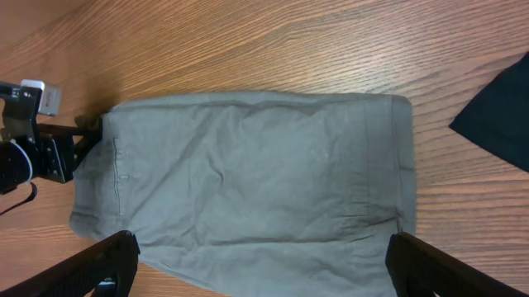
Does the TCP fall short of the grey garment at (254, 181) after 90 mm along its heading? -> Yes
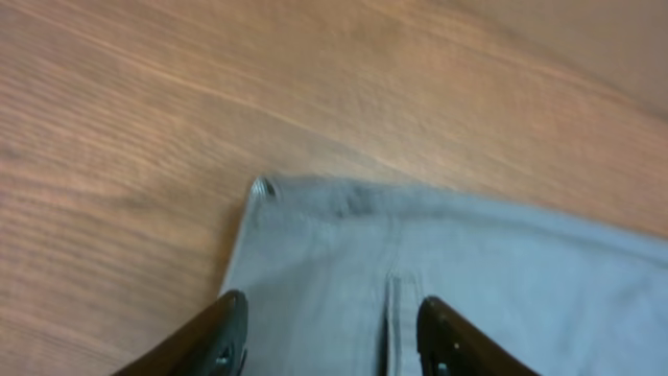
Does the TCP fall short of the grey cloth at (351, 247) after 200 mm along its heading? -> No
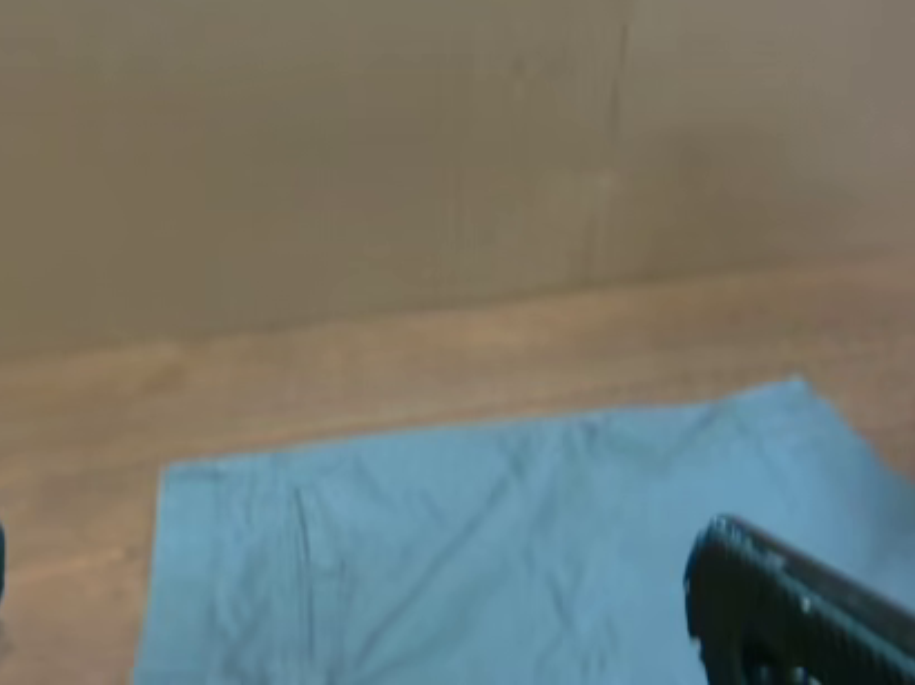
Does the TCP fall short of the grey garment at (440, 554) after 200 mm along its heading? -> Yes
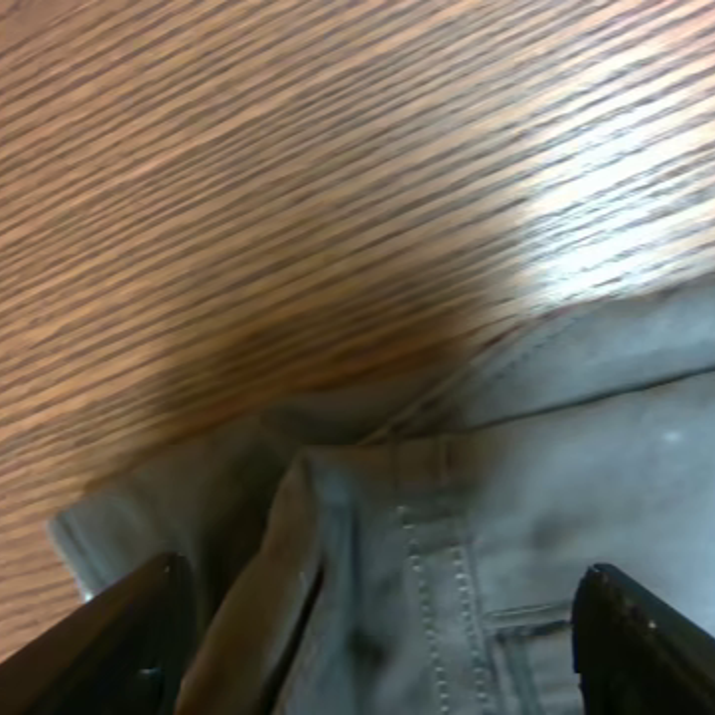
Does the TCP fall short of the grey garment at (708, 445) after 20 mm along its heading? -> Yes
